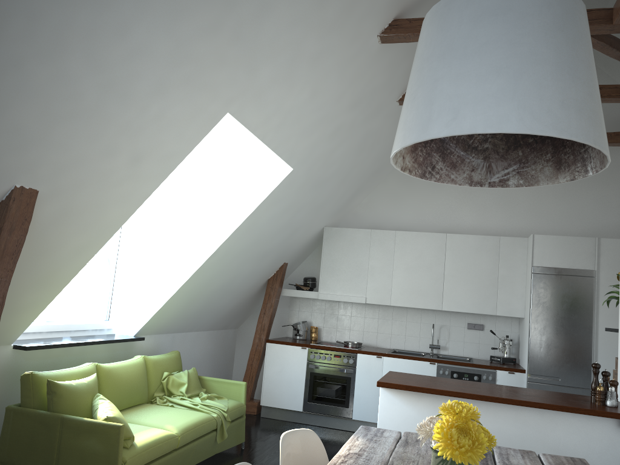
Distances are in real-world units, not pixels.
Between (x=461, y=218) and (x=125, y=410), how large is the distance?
452 cm

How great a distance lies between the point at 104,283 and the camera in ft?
83.5

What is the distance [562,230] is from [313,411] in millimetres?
3659

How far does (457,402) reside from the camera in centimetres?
183

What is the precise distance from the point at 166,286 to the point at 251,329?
2.52 m

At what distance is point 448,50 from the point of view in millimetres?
1664

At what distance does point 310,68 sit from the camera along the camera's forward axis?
3.78m

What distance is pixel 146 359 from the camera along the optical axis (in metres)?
4.69

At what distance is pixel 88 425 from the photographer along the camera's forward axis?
321 centimetres

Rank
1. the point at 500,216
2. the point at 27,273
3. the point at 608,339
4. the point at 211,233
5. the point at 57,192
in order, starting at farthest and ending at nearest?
the point at 500,216
the point at 608,339
the point at 211,233
the point at 27,273
the point at 57,192

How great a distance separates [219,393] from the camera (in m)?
5.15

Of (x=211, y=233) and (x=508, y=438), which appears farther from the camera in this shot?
(x=211, y=233)

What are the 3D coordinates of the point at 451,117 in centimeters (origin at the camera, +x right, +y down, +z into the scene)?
(41, -34, 158)

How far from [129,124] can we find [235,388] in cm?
305

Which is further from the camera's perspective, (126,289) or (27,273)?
(126,289)

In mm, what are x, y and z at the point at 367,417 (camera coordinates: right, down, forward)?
(648, 2073, 6018)

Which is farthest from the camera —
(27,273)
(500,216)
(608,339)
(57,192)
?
(500,216)

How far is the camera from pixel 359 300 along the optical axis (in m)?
6.50

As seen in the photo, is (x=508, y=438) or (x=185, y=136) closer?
(x=185, y=136)

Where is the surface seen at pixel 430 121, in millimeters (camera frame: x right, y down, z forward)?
(366, -337, 1627)

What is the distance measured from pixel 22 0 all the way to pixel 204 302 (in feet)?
13.3

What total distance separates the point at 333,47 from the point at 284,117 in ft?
2.03

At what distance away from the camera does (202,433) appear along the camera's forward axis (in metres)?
4.18
